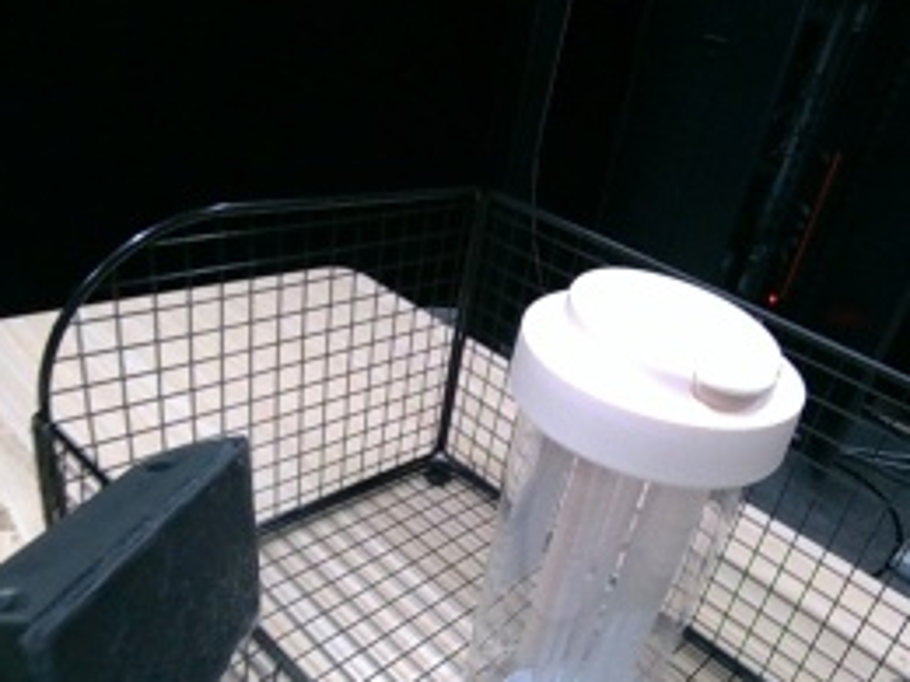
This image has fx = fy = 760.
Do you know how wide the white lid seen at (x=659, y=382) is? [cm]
7.7

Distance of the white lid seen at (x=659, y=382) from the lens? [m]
0.193

